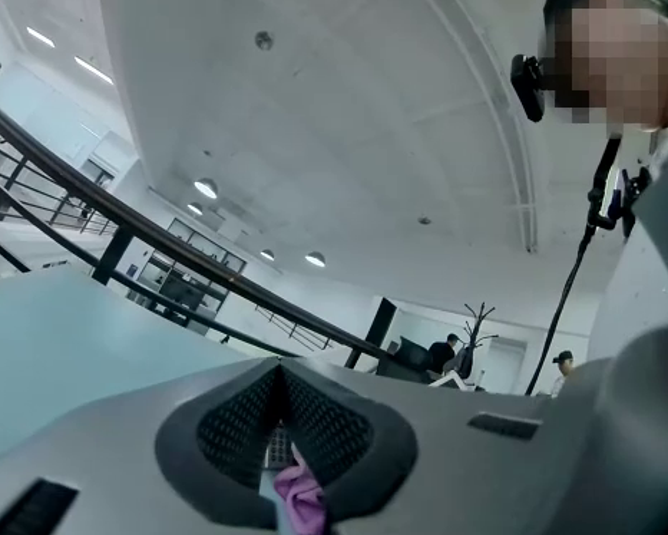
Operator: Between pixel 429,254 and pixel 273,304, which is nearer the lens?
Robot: pixel 273,304
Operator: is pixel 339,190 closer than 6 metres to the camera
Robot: Yes.
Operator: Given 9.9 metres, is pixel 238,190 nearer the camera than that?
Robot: Yes.
